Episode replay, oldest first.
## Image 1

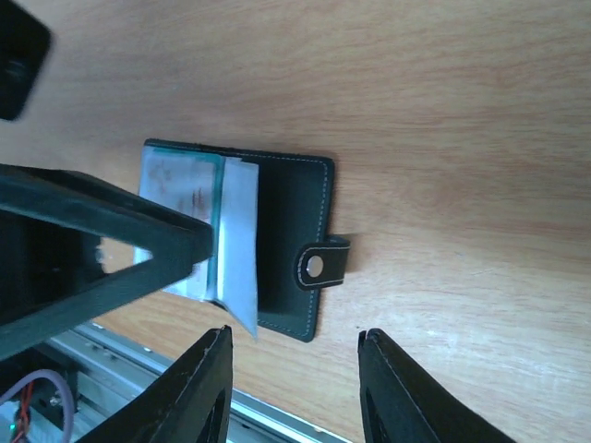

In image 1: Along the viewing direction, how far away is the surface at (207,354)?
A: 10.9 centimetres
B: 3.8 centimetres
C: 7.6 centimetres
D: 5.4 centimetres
C: 7.6 centimetres
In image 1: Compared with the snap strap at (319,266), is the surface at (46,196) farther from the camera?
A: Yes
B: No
B: No
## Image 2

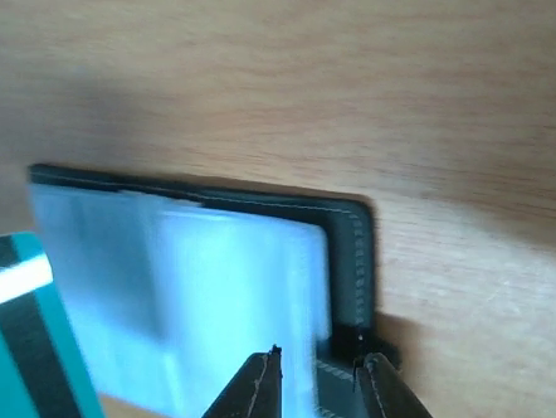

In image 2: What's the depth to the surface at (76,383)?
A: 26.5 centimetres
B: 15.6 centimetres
B: 15.6 centimetres
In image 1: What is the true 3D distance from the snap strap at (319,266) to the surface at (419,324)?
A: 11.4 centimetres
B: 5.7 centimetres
B: 5.7 centimetres
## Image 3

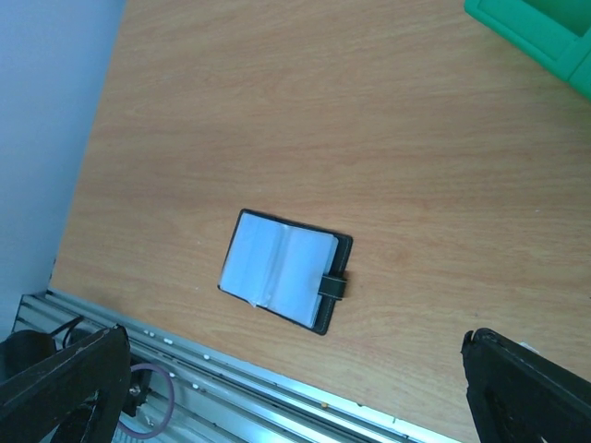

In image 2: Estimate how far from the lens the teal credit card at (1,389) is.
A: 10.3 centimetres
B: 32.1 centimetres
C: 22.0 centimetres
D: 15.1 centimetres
D: 15.1 centimetres
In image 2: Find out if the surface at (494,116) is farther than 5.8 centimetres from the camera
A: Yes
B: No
A: Yes
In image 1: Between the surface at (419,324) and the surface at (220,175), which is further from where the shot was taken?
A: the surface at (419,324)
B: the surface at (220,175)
B: the surface at (220,175)
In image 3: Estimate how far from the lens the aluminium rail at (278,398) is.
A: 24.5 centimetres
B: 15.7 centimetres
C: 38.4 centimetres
C: 38.4 centimetres
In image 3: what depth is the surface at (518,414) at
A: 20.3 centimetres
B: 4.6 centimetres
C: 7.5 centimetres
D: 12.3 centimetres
C: 7.5 centimetres
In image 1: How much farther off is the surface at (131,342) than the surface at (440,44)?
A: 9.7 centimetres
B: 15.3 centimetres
B: 15.3 centimetres
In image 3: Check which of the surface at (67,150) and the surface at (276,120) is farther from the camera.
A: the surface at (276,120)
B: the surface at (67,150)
B: the surface at (67,150)
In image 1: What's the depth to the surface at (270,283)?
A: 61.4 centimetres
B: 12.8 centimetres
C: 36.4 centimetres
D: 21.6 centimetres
D: 21.6 centimetres
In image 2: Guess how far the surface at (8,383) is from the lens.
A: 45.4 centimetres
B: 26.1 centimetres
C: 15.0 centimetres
C: 15.0 centimetres
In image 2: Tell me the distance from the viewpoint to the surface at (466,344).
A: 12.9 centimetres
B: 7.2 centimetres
A: 12.9 centimetres
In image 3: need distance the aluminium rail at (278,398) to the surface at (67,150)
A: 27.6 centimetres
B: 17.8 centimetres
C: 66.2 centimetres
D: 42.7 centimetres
C: 66.2 centimetres
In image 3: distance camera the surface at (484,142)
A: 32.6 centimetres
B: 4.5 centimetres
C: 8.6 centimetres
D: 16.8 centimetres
A: 32.6 centimetres
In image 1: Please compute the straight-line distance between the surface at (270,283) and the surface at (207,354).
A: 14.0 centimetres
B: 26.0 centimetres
A: 14.0 centimetres
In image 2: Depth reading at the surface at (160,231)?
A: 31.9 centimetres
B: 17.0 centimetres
B: 17.0 centimetres
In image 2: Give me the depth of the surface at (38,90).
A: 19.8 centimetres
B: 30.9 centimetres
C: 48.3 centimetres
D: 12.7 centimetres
A: 19.8 centimetres
